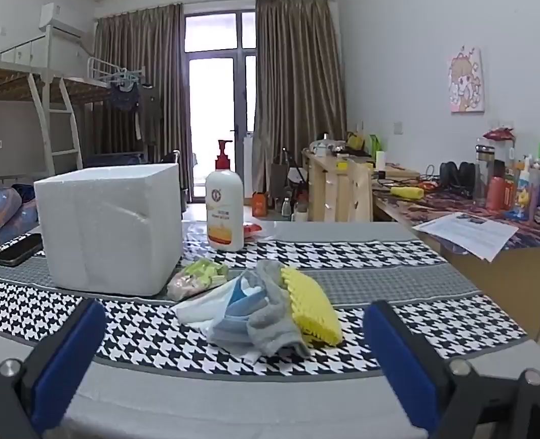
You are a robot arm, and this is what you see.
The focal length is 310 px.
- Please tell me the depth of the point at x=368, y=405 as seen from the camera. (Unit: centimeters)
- Close to 22.2 centimeters.
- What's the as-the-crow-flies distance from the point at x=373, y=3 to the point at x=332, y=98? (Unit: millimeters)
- My estimate is 1503 millimeters.
